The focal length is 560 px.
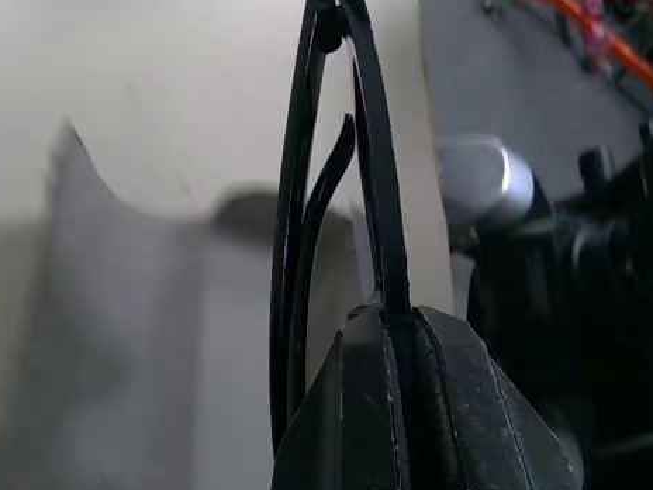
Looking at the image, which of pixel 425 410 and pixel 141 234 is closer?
pixel 425 410

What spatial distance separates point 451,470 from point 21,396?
135 mm

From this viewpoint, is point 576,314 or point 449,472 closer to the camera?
point 449,472

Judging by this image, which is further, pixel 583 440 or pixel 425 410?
pixel 583 440

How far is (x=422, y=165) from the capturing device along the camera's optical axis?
0.911 ft

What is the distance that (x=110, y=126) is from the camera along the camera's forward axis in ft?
0.659

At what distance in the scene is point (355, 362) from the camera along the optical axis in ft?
0.238

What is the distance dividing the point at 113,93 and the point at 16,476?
13.3cm

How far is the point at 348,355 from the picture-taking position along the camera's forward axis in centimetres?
7.4

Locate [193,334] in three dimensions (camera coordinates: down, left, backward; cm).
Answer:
(3.0, 4.3, -18.2)

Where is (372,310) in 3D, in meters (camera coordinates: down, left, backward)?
(0.010, -0.007, -0.087)

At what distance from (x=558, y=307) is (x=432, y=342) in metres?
0.338

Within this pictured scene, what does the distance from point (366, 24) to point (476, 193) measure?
0.371 m

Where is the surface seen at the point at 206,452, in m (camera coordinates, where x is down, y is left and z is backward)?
(0.064, 0.037, -0.168)

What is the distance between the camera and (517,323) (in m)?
0.414

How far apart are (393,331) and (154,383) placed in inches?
4.37

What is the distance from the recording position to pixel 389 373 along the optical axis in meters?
0.070

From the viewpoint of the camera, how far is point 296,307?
130 millimetres

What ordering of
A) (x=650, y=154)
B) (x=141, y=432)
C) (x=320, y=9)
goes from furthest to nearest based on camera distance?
(x=650, y=154), (x=141, y=432), (x=320, y=9)

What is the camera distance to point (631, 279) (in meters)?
0.333

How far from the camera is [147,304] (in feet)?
0.588

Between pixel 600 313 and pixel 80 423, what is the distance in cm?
31.7

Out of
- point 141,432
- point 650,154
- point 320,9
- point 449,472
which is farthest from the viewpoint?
point 650,154
